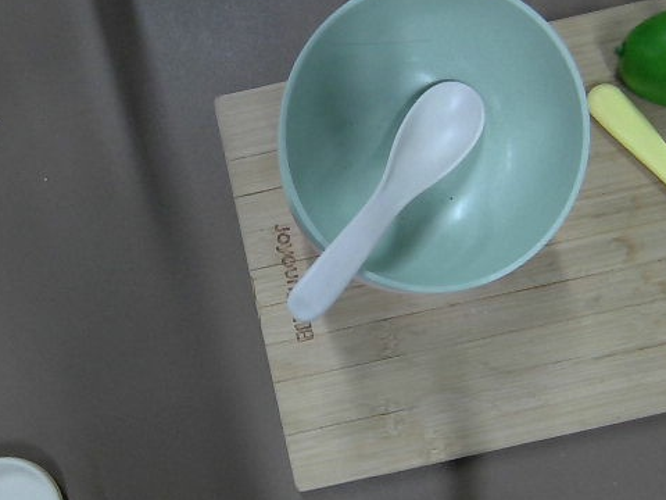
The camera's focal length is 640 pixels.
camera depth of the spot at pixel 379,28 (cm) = 30
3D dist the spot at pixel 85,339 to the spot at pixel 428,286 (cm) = 22
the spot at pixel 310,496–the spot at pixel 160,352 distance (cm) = 12
